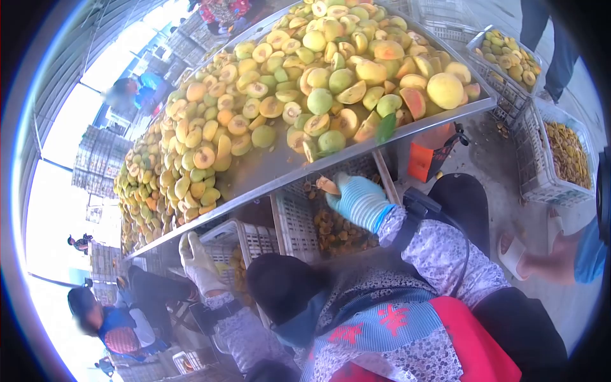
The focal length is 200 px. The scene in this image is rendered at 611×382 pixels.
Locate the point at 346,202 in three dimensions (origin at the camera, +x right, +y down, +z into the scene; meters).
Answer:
(0.055, 0.009, 0.335)

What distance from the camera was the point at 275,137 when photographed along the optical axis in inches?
19.50

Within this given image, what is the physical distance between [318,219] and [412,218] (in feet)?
1.838

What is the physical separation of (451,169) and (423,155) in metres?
0.234

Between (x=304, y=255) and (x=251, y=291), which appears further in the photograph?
(x=304, y=255)

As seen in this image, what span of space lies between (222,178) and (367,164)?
0.563m

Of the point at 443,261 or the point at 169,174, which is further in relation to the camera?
the point at 169,174

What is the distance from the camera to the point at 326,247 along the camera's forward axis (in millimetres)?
771

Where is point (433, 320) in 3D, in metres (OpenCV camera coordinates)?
(0.141, 0.146, 0.167)

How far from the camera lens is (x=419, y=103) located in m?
0.295

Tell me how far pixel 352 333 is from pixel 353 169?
0.678 m

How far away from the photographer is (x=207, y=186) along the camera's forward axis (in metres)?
0.519

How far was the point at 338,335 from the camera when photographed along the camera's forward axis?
0.751ft

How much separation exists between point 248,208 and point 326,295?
942mm

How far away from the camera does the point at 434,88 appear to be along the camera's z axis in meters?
0.275

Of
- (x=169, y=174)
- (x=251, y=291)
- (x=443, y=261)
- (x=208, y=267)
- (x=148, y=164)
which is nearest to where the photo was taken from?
(x=443, y=261)

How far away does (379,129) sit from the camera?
32.9 centimetres

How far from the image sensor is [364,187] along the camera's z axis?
13.01 inches

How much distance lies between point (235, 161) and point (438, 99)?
1.790 ft

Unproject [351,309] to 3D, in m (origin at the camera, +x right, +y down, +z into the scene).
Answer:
(0.072, 0.219, 0.331)

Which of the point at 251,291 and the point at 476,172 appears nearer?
the point at 251,291

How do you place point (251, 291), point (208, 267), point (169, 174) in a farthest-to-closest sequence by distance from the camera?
point (169, 174) → point (251, 291) → point (208, 267)

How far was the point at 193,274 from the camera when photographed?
31.7 cm
